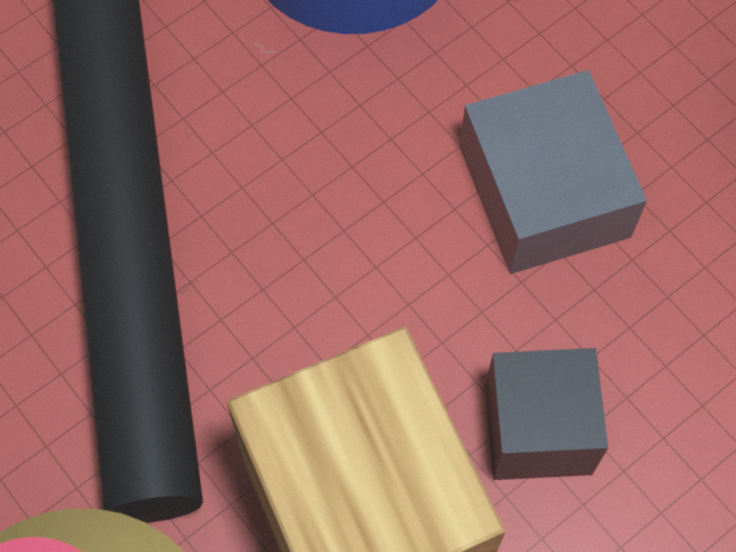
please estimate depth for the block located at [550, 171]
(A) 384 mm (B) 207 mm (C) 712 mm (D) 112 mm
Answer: (A)
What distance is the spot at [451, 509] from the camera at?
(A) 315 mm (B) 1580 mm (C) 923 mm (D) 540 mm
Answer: (A)
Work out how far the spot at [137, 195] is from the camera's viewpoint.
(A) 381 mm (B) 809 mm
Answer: (A)
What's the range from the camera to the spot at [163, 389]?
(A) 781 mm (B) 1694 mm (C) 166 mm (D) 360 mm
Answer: (D)
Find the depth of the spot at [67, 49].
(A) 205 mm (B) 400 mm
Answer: (B)
